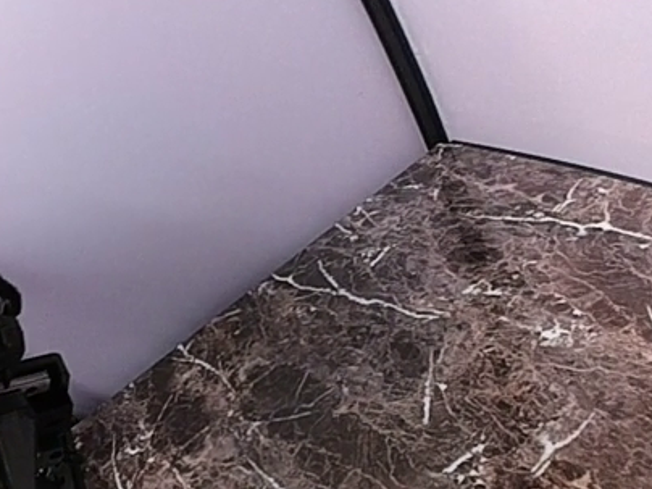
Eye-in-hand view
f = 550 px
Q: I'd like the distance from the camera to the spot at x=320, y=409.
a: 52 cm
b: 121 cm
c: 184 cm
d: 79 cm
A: a
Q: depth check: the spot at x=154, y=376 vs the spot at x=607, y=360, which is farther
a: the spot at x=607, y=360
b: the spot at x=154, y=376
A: b
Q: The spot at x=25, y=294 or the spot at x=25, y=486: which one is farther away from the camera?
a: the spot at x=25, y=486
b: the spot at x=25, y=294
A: b
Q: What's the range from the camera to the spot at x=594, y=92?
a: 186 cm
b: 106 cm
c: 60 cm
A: c
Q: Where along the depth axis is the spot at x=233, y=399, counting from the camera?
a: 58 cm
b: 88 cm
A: a
